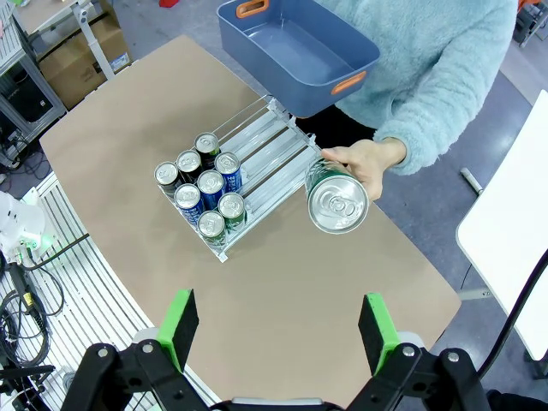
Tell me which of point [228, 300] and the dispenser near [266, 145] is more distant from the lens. The dispenser near [266, 145].
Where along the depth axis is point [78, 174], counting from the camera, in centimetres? 73.2 centimetres.
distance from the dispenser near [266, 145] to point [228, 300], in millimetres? 393 millimetres.
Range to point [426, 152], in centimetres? 47.1 centimetres.
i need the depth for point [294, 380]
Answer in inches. 24.7 inches.
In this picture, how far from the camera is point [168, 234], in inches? 27.7 inches.
